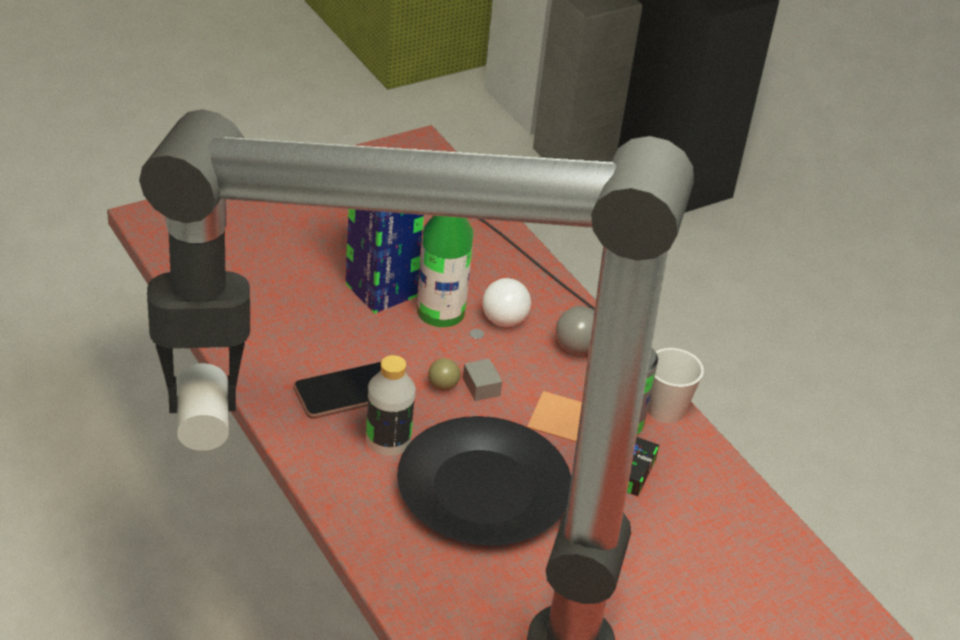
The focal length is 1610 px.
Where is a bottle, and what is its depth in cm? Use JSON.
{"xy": [390, 408], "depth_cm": 196.8}
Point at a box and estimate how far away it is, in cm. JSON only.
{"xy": [383, 257], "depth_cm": 216.4}
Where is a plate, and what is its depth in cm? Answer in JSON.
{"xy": [484, 480], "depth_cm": 199.9}
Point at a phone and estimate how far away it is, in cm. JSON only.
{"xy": [336, 390], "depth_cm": 209.1}
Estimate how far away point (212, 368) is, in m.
1.732
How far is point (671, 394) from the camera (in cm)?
206.5
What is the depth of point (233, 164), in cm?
147.3
